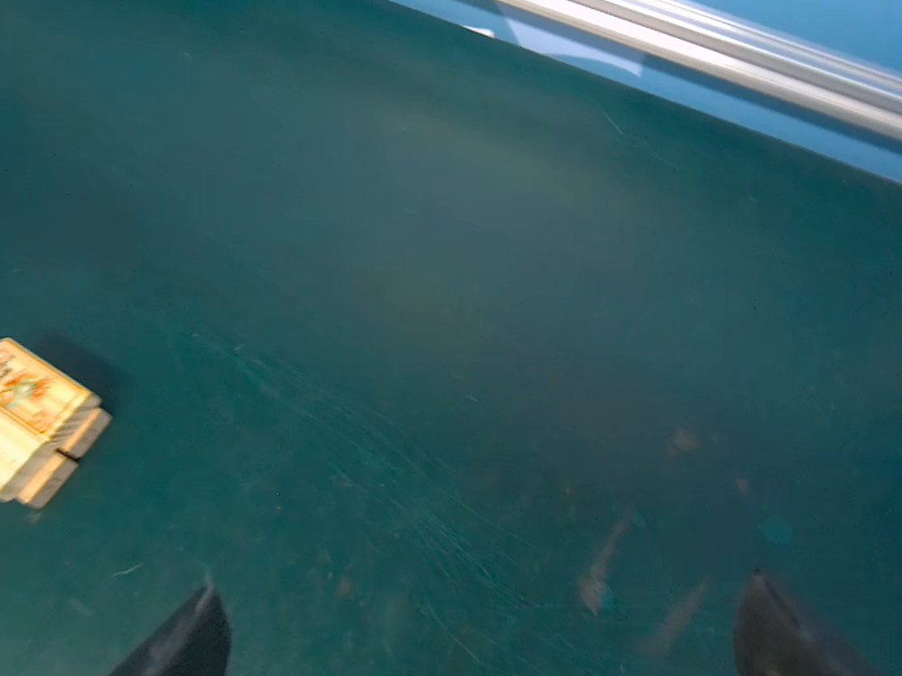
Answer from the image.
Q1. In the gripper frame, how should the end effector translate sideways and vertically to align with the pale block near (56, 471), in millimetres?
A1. 208mm left; 116mm down

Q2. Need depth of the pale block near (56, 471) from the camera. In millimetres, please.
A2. 285mm

